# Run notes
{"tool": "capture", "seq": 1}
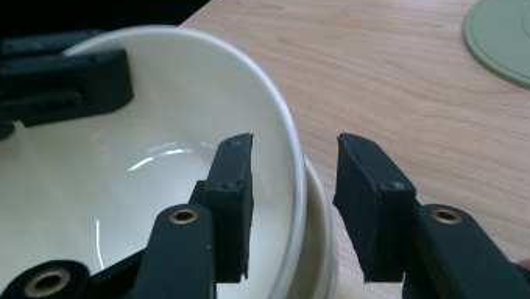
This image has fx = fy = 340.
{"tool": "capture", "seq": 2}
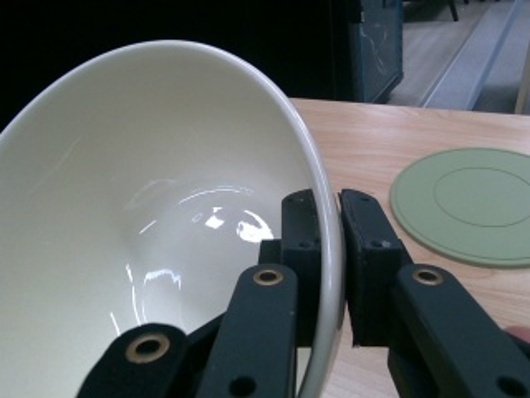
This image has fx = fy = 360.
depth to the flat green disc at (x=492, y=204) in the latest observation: 289 mm.
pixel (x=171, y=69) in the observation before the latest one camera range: 121 mm.
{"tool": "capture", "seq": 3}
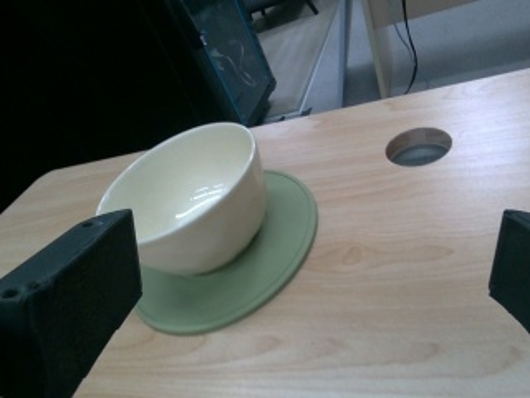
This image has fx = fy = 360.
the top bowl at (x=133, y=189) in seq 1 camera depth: 162 mm.
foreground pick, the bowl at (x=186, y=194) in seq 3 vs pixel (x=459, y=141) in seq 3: Pixel (x=459, y=141) in seq 3.
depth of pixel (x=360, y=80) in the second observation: 1460 mm.
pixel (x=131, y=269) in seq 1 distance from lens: 61 mm.
